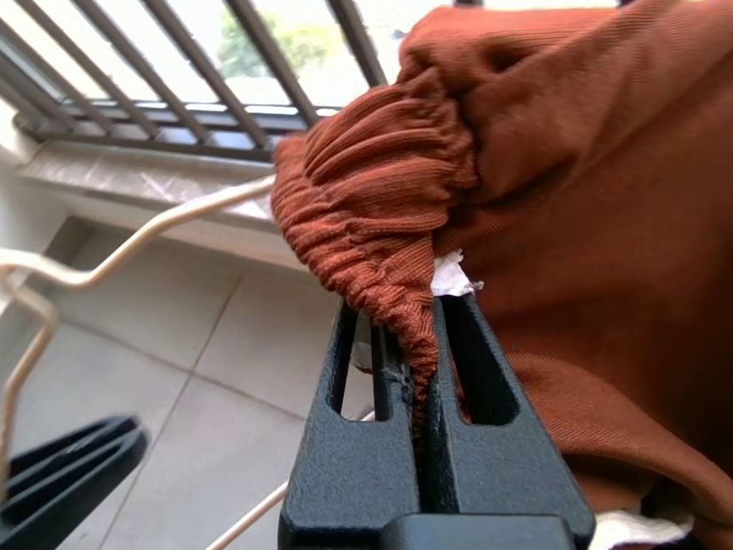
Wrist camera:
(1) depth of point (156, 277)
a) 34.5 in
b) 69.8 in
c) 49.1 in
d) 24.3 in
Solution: c
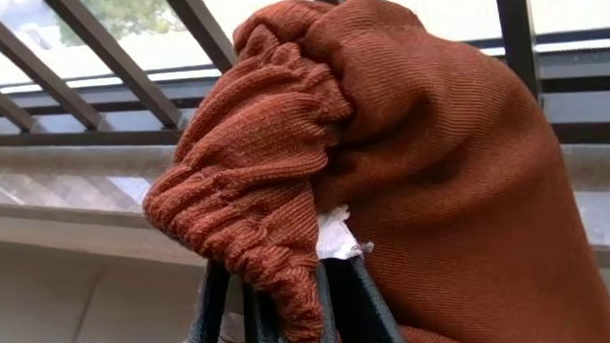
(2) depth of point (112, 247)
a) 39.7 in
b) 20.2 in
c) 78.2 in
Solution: a
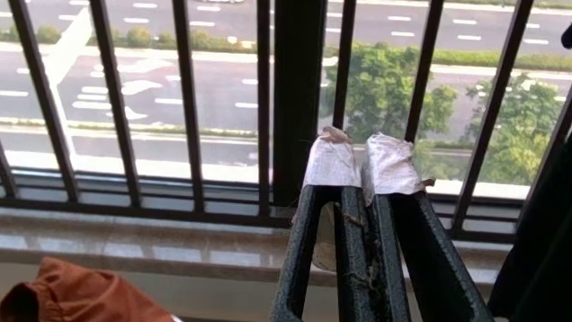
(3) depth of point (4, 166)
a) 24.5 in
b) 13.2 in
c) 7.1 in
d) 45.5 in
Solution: d
